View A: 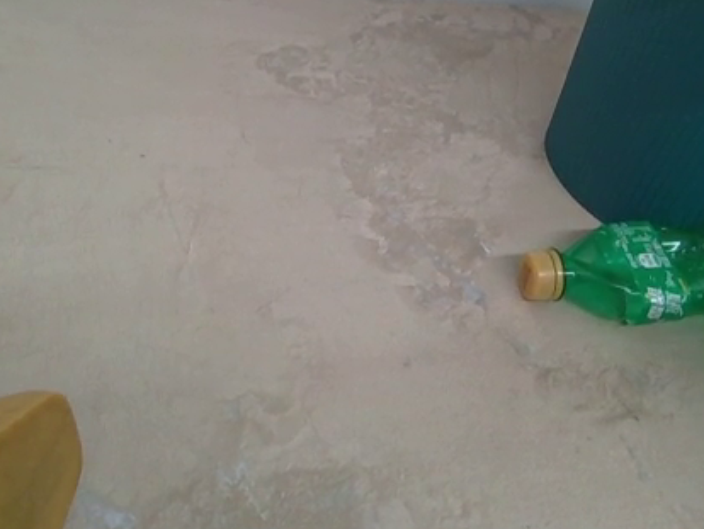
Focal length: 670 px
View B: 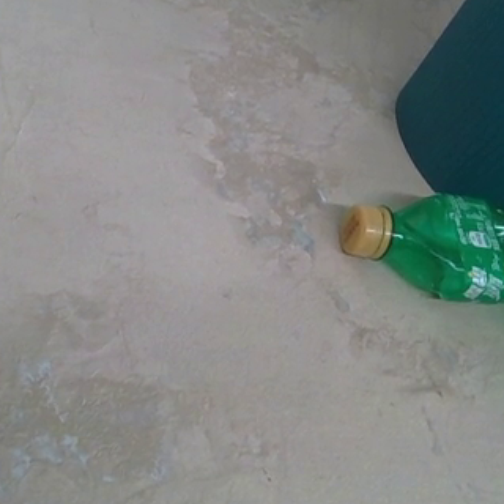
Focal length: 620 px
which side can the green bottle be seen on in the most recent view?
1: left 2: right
2
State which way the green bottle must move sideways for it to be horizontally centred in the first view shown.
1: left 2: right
1
